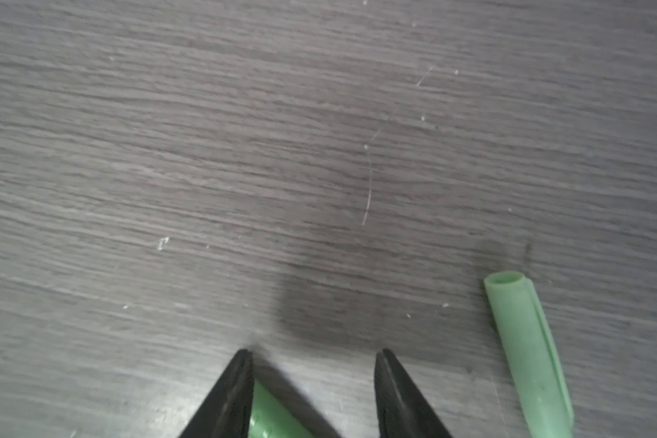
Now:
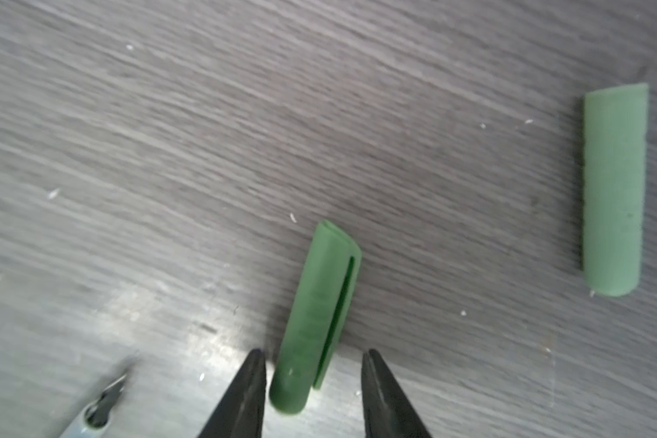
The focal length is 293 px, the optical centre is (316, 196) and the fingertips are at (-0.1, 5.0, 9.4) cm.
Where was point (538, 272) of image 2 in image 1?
[491, 432]
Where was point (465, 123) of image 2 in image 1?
[393, 316]
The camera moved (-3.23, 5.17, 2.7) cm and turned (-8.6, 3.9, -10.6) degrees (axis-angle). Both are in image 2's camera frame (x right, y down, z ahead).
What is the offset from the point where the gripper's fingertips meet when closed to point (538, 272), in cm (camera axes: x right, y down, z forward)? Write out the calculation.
In image 1: (491, 432)
Lens distortion: small
With the camera's turn undone = (491, 432) rotated by (8.6, -3.9, 10.6) degrees = (413, 383)
Parallax in x = 413 - 538 = -125 px
Pixels from centre = 413 - 316 = 97 px
Depth = (focal length * move right - pixels from centre * move ahead) / parallax = (293 * (-3.23) - 97 * 2.7) / (-125) = (-946.39 - 261.9) / (-125) = -1208.29 / (-125) = 9.7 cm
Right of the camera = (x - centre x) * depth / focal length = (538 - 316) * 9.7 / 293 = 7.3 cm
Down from the camera = (y - centre y) * depth / focal length = (272 - 196) * 9.7 / 293 = 2.5 cm
Offset = (right, down, depth) - fingertips = (7.3, 2.5, 9.7) - (-0.1, 5.0, 9.4) = (7.4, -2.5, 0.3) cm
Between the fingers? no
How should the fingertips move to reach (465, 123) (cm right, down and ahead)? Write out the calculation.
In image 1: (393, 316)
Lens distortion: small, but non-square pixels can throw off triangulation
Estimated depth ≈ 9.3 cm
Right of the camera = (x - centre x) * depth / focal length = (465 - 316) * 9.3 / 293 = 4.7 cm
Down from the camera = (y - centre y) * depth / focal length = (123 - 196) * 9.3 / 293 = -2.3 cm
Offset = (right, down, depth) - fingertips = (4.7, -2.3, 9.3) - (-0.1, 5.0, 9.4) = (4.8, -7.3, -0.1) cm
Between the fingers? no
